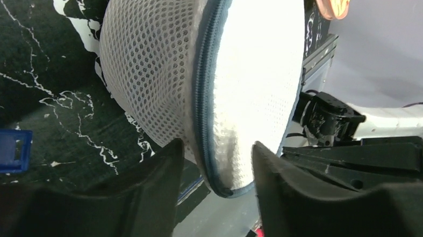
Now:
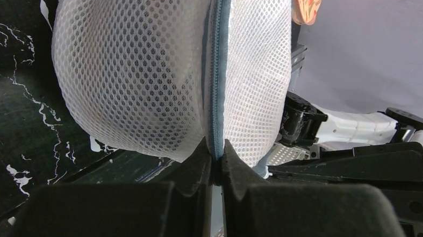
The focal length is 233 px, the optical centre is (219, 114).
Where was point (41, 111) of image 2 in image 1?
[102, 154]
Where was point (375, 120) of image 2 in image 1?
[418, 115]
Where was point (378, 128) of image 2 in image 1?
[422, 123]
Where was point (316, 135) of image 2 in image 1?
[354, 136]
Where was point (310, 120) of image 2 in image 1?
[347, 123]
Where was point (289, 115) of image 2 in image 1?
[325, 119]
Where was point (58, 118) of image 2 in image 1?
[115, 156]
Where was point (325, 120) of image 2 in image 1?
[363, 121]
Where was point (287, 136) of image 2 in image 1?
[323, 140]
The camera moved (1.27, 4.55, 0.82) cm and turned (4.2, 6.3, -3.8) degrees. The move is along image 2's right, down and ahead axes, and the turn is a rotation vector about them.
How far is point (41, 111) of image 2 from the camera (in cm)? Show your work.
Match in image 1: (102, 154)
Lens distortion: small
Corrected for the turn = (102, 154) rotated by (-4.2, -6.3, 3.8) degrees = (63, 166)
Parallax in y = 166 − 111 = 55 px
Pixels from centre = 166 − 114 = 52 px
Depth = (focal length × move down − pixels from centre × move ahead) ÷ parallax = (233 × 4.55 − 52 × 0.82) ÷ 55 = (1060.15 − 42.64) ÷ 55 = 1017.51 ÷ 55 = 18.5 cm
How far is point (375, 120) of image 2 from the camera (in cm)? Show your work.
Match in image 1: (418, 115)
Lens distortion: small
Corrected for the turn = (418, 115) rotated by (-4.2, -6.3, 3.8) degrees = (377, 143)
Parallax in y = 143 − 120 = 23 px
Pixels from centre = 143 − 114 = 29 px
Depth = (focal length × move down − pixels from centre × move ahead) ÷ parallax = (233 × 4.55 − 29 × 0.82) ÷ 23 = (1060.15 − 23.78) ÷ 23 = 1036.37 ÷ 23 = 45.1 cm
